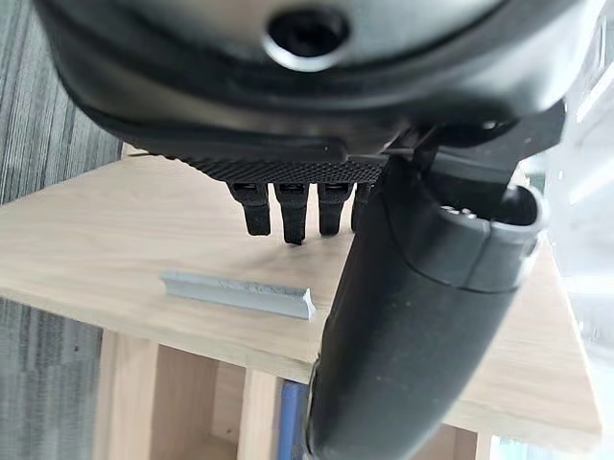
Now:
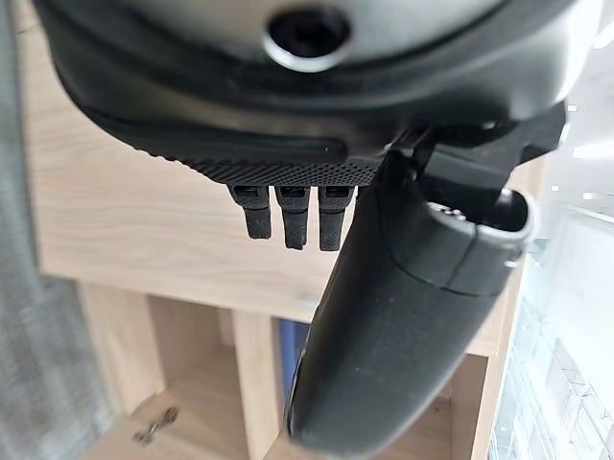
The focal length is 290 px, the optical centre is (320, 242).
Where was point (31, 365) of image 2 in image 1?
[36, 424]
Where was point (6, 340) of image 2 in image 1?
[25, 394]
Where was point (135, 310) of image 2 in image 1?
[145, 382]
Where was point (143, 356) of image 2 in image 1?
[137, 435]
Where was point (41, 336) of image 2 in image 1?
[55, 396]
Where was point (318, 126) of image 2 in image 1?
on the gripper
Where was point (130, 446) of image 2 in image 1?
out of view
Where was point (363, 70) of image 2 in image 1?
on the gripper
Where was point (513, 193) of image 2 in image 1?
on the gripper
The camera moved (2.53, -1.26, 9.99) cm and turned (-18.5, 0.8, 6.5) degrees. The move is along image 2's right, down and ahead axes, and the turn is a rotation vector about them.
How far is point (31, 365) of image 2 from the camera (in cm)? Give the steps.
In image 1: (36, 424)
Lens distortion: small
Without the rotation = (36, 424) rotated by (18.5, -0.8, -6.5) degrees = (84, 339)
Disparity in x = 84 - 31 = 53 px
Pixels from centre = 84 - 320 = -236 px
Depth = (focal length × move right - pixels from centre × move ahead) / disparity = (290 × 2.53 - (-236) × 9.99) / 53 = (733.7 - (-2357.64)) / 53 = 3091.34 / 53 = 58.3 cm
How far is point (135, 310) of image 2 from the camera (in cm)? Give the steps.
In image 1: (145, 382)
Lens distortion: small
Without the rotation = (145, 382) rotated by (18.5, -0.8, -6.5) degrees = (168, 296)
Disparity in x = 168 - 135 = 33 px
Pixels from centre = 168 - 320 = -152 px
Depth = (focal length × move right - pixels from centre × move ahead) / disparity = (290 × 2.53 - (-152) × 9.99) / 33 = (733.7 - (-1518.48)) / 33 = 2252.18 / 33 = 68.2 cm
